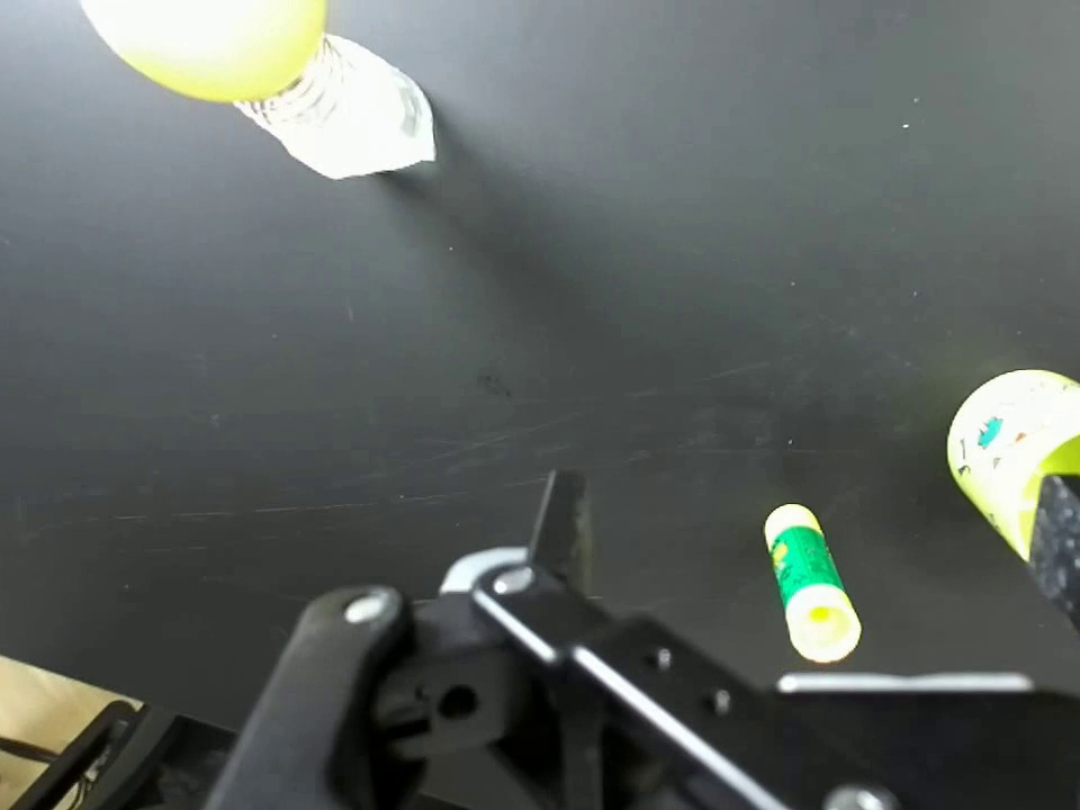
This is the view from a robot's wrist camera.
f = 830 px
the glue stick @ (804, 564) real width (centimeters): 2.9
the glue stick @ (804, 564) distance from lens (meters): 0.402
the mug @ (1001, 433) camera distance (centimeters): 40.1
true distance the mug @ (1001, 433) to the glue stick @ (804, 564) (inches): 4.5
